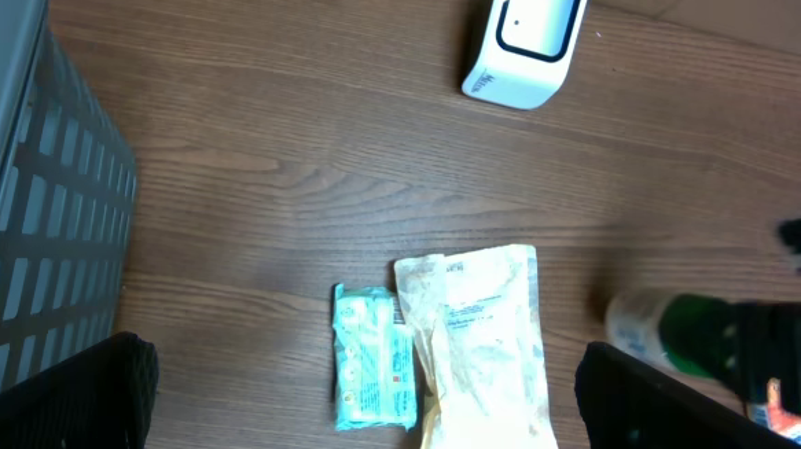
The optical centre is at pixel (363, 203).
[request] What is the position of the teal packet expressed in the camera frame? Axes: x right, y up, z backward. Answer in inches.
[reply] (0.4, -6.7, -15.1)
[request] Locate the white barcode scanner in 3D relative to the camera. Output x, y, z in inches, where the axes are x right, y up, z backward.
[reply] (6.3, 7.4, -16.3)
